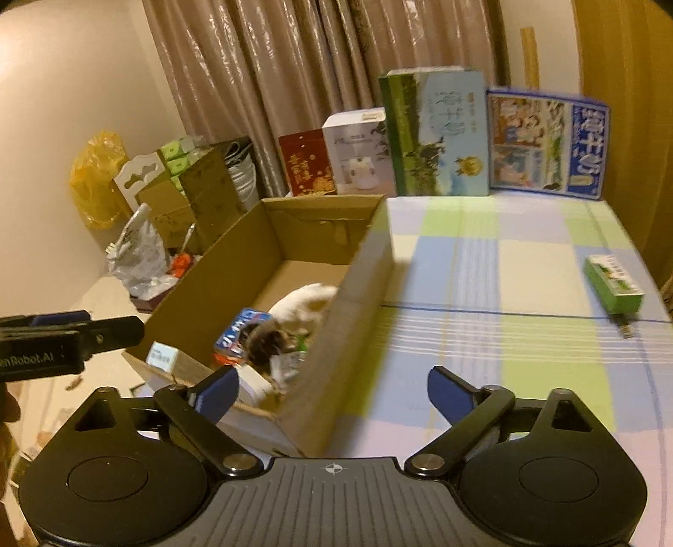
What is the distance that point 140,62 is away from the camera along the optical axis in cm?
137.2

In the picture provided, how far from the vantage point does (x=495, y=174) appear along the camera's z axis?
62.0 cm

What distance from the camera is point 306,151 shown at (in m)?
0.684

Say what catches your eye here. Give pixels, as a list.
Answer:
- green carton (615, 288)

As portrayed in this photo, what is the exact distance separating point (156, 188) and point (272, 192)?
799mm

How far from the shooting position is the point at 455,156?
592 millimetres

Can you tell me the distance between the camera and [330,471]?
2.08 inches

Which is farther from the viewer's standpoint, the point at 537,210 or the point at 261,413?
the point at 537,210

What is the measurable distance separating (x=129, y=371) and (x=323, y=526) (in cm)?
104.8

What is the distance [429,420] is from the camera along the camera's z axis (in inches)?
11.98

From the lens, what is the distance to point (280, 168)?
68.55 inches

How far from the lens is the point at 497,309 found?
15.76 inches

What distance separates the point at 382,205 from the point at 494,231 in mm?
251

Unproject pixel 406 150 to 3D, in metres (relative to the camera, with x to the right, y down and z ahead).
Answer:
(0.143, -0.254, 0.613)

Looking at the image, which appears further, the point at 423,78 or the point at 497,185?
the point at 497,185

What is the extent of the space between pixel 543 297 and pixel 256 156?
1.639 m

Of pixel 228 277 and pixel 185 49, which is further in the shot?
pixel 185 49

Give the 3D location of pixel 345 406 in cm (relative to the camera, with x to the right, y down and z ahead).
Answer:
(1.1, 15.1, 34.1)
